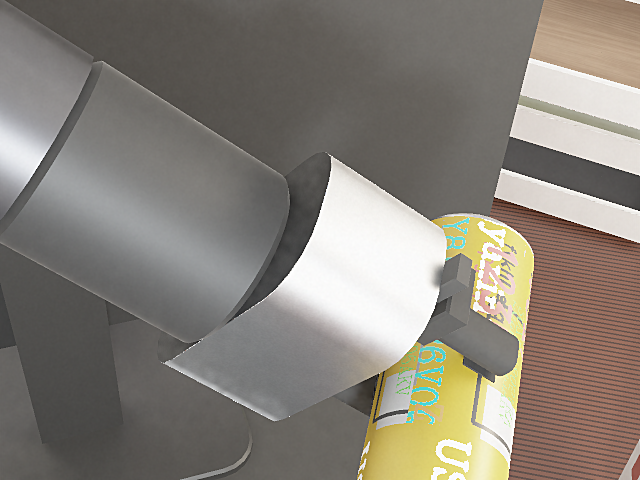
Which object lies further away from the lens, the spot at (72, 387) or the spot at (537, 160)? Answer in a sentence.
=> The spot at (537, 160), it's more distant.
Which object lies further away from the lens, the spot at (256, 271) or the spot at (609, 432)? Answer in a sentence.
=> The spot at (609, 432), it's more distant.
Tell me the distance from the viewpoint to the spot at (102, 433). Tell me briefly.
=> About 0.704 m from the camera.
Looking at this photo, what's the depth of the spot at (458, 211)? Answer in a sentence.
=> It's about 0.702 m away.
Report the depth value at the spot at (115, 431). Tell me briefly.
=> Depth: 0.705 m.
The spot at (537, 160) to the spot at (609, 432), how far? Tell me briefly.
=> Around 0.622 m, point to point.
